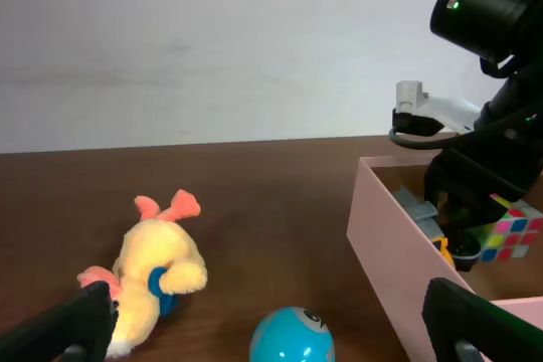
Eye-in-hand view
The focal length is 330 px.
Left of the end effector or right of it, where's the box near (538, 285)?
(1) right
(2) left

(1)

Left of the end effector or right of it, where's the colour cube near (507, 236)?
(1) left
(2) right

(2)

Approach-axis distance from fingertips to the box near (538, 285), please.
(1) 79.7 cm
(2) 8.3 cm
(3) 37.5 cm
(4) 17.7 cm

(4)

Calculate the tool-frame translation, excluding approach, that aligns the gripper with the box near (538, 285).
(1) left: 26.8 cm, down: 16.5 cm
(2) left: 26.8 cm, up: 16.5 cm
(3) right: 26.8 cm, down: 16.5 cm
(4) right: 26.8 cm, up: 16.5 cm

(3)

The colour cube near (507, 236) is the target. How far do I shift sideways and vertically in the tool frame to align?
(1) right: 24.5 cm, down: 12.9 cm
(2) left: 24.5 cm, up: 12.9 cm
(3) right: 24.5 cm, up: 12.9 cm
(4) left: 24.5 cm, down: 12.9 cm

(1)

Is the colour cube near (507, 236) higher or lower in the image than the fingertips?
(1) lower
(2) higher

(2)

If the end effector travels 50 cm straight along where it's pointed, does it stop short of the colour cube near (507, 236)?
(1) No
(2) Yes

(1)

